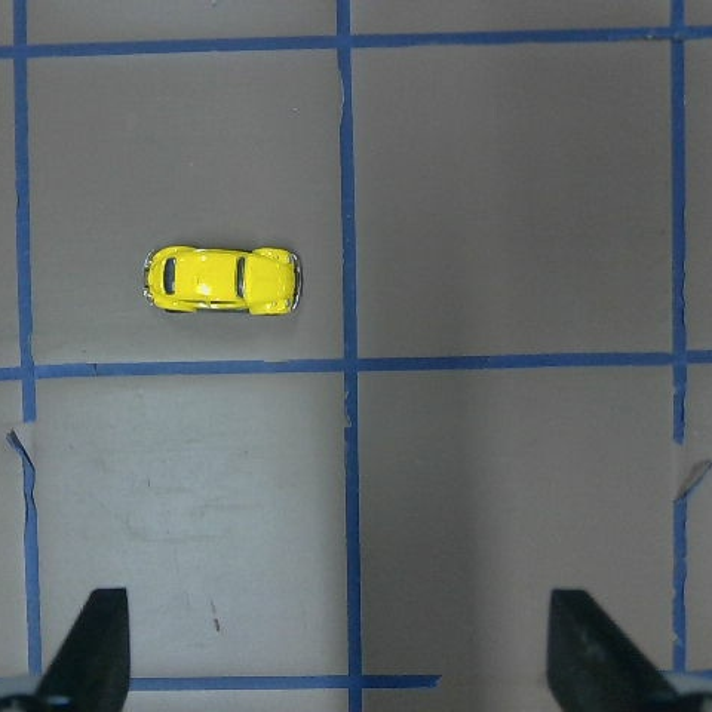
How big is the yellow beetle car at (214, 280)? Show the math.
Physical size ≈ 11.2 cm
Opposite edges: (144, 279), (300, 282)
Apparent size = √((300 - 144)² + (282 - 279)²) = 156 px
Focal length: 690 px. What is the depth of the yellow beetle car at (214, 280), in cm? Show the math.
Distance = focal length · physical size / apparent size = 690 · 11.2 / 156 = 49.5 cm
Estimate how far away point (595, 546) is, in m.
0.512
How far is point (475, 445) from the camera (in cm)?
51.2
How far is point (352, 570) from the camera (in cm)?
51.6
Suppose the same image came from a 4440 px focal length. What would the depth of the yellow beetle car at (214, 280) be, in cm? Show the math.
Distance = focal length · physical size / apparent size = 4440 · 11.2 / 156 = 318.8 cm
